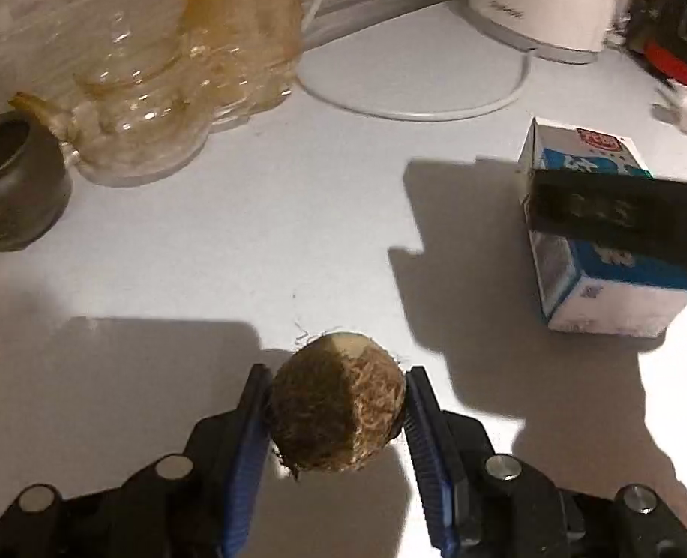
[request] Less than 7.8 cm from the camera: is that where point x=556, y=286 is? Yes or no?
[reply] no
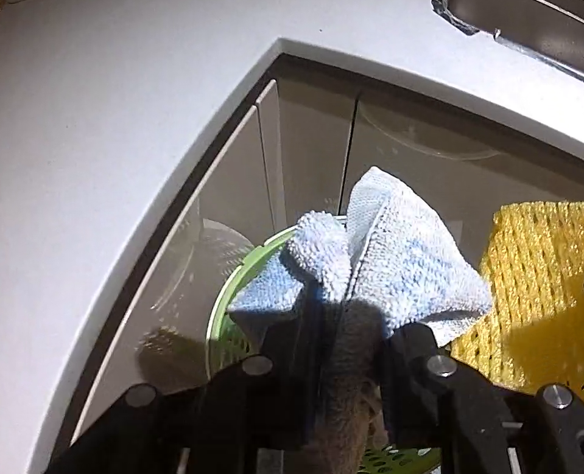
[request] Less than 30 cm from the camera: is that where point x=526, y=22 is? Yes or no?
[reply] no
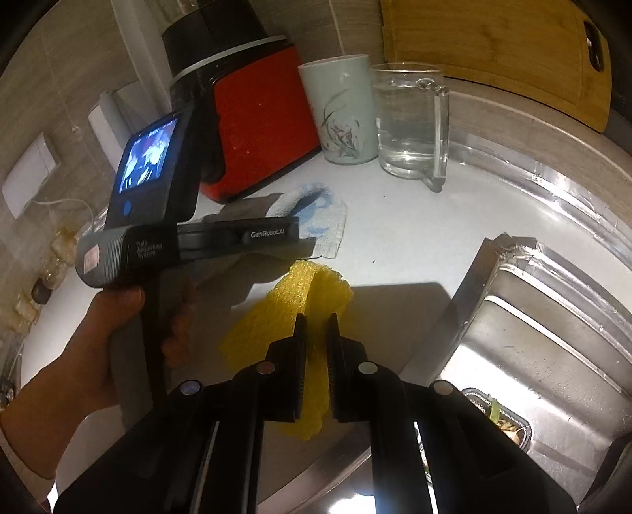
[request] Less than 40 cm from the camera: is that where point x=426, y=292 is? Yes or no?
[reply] yes
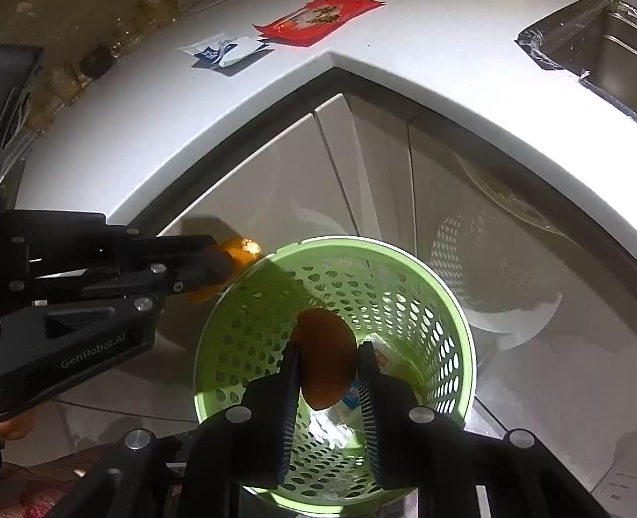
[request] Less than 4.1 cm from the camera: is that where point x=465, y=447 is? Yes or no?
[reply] no
